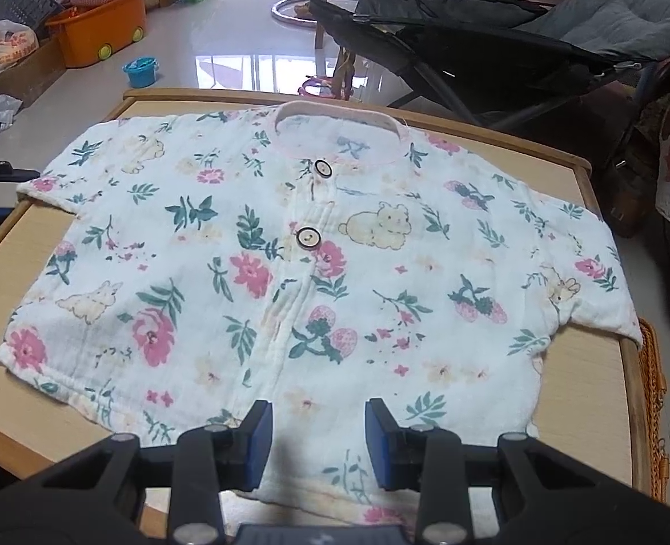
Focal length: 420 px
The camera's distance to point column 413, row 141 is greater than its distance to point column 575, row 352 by 118 mm.
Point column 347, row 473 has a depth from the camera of 169 mm.
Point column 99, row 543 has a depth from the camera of 42 mm.
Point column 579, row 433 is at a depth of 189 mm.
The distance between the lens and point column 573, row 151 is 1114 mm.
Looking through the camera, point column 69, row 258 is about 240 mm away.
